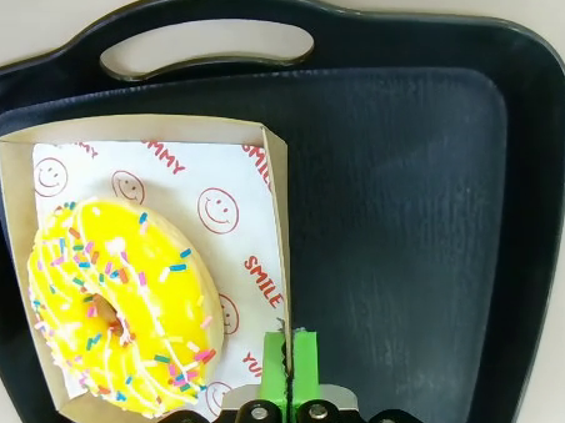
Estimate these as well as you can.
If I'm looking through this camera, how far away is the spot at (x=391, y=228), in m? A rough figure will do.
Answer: The camera is 0.20 metres from the spot at (x=391, y=228).
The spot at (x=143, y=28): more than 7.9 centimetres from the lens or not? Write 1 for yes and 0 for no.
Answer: 1
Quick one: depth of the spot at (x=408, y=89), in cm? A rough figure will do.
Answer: I'd estimate 18 centimetres.
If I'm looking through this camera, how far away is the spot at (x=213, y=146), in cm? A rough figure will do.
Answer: Around 16 centimetres.
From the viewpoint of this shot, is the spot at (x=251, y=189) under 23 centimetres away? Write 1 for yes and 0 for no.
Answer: 1
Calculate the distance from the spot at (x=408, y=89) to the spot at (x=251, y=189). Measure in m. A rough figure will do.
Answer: Best guess: 0.08 metres.
